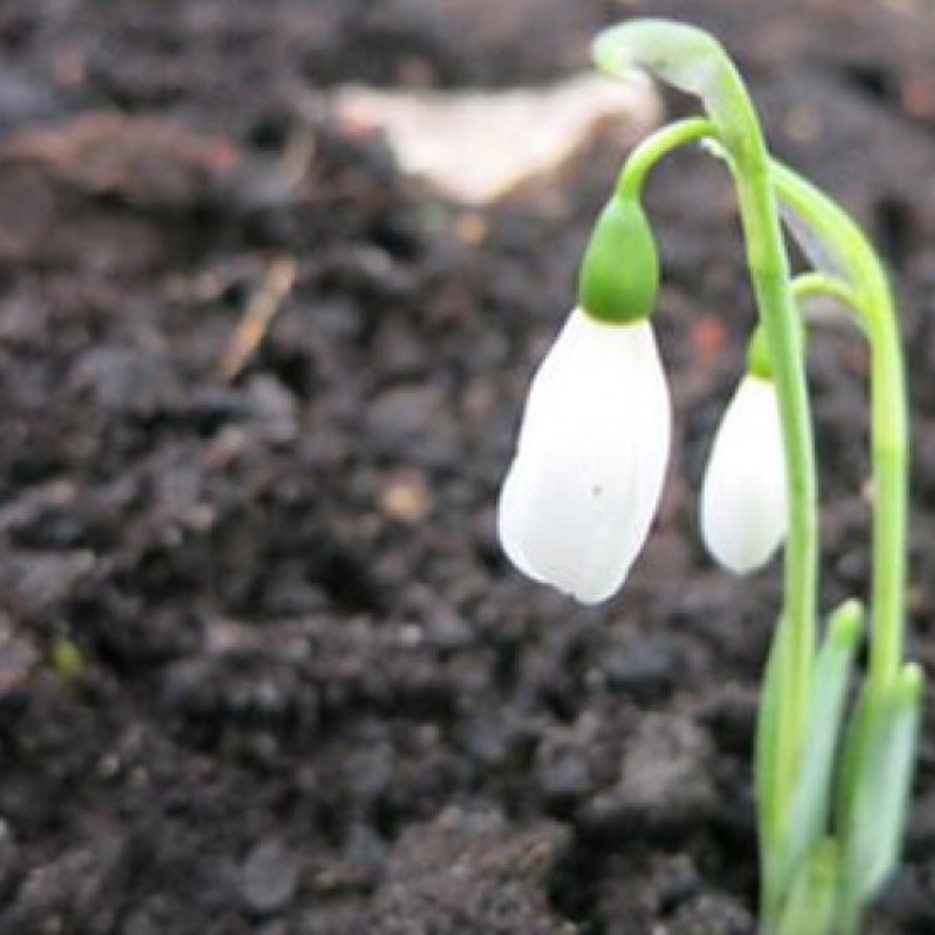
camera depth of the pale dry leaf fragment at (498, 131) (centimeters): 36.0
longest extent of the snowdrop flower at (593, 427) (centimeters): 2.9
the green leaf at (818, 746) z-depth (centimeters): 24.8
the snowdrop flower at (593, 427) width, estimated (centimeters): 1.1
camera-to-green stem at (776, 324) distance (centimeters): 22.7
